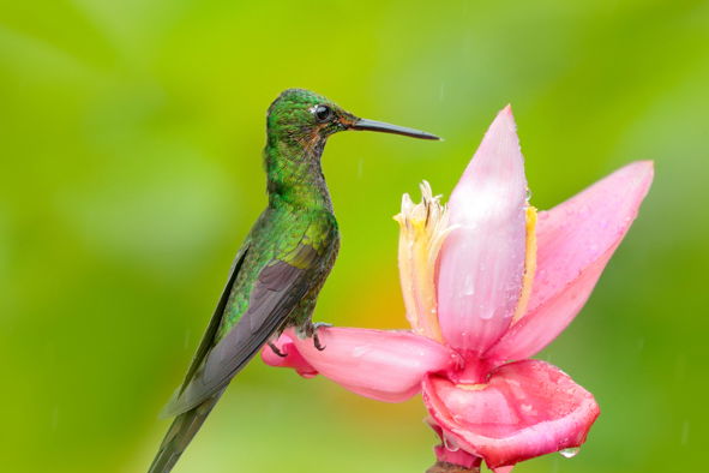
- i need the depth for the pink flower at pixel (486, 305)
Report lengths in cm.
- 44.7 centimetres.
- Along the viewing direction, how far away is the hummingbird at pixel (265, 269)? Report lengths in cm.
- 44.4 centimetres.
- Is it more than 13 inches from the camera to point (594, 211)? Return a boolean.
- True
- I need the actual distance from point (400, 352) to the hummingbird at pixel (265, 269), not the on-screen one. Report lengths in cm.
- 4.3 centimetres.
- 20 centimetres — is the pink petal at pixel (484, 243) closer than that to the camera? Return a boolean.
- False
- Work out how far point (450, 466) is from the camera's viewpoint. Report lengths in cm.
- 42.2 centimetres.
